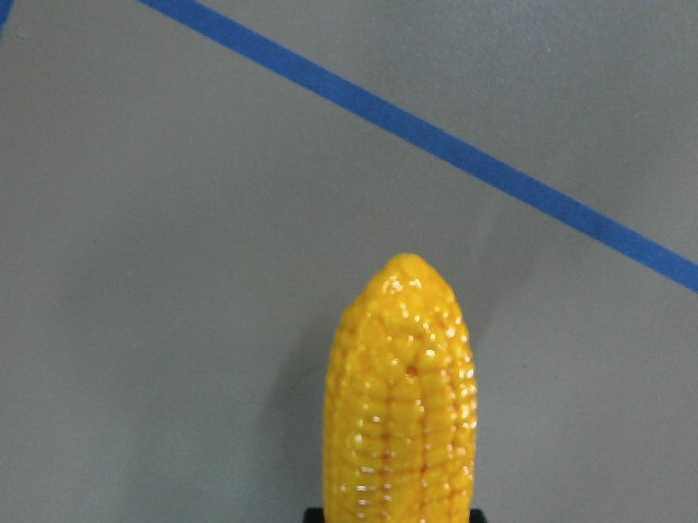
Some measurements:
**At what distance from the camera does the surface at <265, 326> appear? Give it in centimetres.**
21.8 centimetres

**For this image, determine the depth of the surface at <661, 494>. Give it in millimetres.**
226 millimetres

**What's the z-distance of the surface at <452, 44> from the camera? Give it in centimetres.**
19.5 centimetres

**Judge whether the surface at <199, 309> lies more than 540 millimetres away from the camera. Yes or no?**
no

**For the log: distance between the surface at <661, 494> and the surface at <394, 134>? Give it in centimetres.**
20.0 centimetres

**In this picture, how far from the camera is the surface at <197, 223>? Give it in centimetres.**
21.1 centimetres

